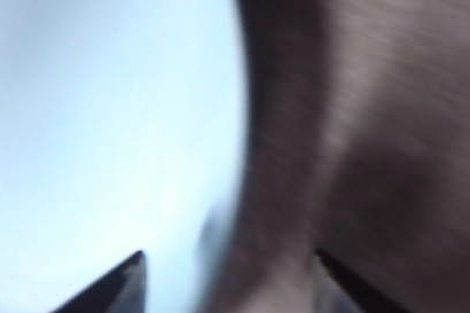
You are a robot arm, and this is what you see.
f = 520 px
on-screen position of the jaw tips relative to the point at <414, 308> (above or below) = above
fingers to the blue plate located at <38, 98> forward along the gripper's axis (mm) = 51
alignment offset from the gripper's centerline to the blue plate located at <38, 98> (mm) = left: 63 and up: 31
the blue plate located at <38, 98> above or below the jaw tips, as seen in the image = above
